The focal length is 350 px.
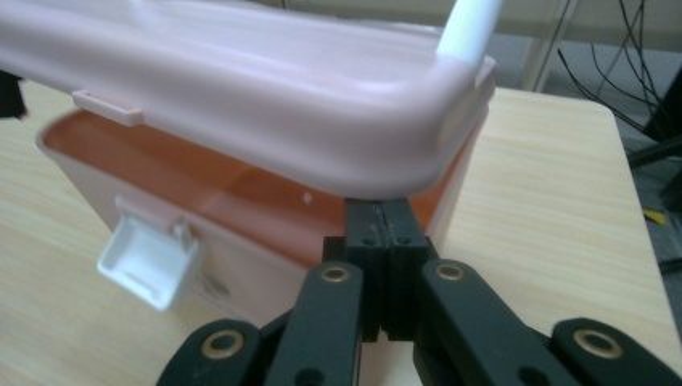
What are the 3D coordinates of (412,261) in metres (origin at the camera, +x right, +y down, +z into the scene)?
(0.016, 0.015, 0.076)

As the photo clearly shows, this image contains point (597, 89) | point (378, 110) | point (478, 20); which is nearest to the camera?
point (378, 110)

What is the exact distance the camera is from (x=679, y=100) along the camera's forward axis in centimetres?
105.8

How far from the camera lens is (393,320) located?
0.08 m

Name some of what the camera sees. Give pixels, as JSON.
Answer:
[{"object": "white latch", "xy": [148, 256]}]

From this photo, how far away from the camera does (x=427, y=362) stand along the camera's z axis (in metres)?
0.07

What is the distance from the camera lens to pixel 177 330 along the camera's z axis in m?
0.24

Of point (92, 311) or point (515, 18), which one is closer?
point (92, 311)

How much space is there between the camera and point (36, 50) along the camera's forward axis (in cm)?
15.2

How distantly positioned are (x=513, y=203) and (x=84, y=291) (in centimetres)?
36.3

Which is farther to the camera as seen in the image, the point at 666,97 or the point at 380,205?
the point at 666,97

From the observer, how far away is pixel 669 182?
1.11m

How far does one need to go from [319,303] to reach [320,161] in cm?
3.9

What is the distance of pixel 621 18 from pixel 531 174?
4.341 feet

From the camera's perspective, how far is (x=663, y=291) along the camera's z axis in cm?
24.9

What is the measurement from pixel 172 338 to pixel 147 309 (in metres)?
0.03

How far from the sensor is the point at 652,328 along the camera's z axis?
0.757 ft

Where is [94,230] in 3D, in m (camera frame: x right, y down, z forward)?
(-0.221, 0.034, 0.310)
